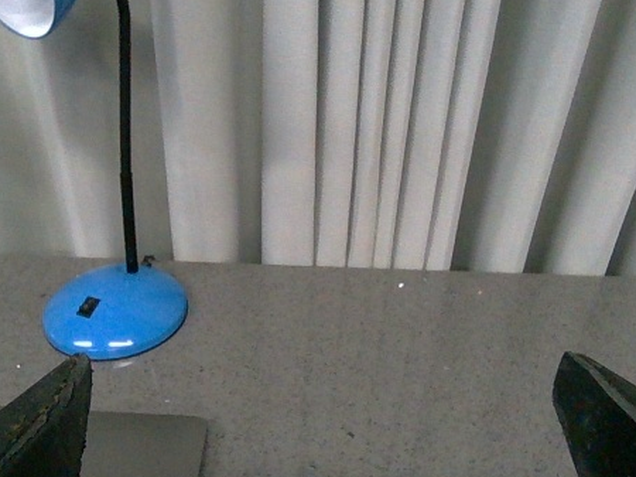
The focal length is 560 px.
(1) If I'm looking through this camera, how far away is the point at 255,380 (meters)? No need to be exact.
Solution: 0.48 m.
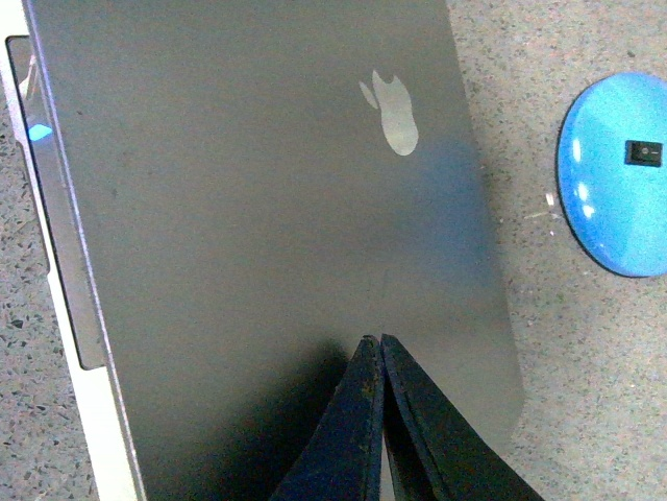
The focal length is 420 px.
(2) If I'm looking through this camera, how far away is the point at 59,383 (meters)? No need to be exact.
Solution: 0.17 m.
